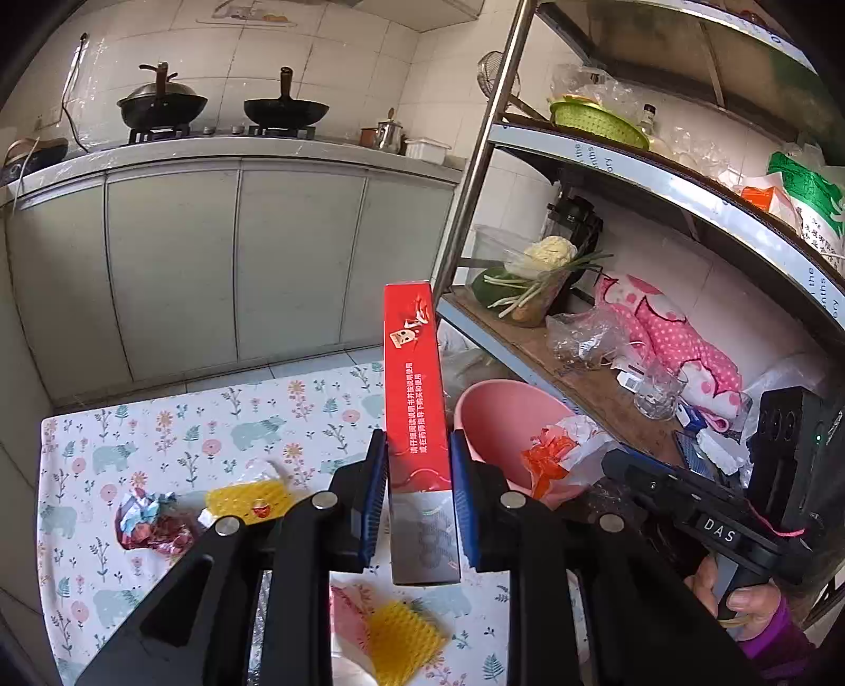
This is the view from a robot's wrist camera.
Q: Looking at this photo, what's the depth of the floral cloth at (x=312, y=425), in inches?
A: Seen from the camera, the floral cloth at (x=312, y=425) lies at a depth of 14.1 in.
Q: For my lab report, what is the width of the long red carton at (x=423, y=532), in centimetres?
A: The real-world width of the long red carton at (x=423, y=532) is close to 2.2 cm.
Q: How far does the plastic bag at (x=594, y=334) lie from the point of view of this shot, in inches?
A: The camera sees the plastic bag at (x=594, y=334) at a depth of 19.4 in.
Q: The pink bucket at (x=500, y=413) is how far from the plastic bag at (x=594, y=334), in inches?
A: The distance of the plastic bag at (x=594, y=334) from the pink bucket at (x=500, y=413) is about 8.3 in.
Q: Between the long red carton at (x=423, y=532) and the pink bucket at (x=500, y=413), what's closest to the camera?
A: Depth-wise, of the long red carton at (x=423, y=532) and the pink bucket at (x=500, y=413), the nearer is the long red carton.
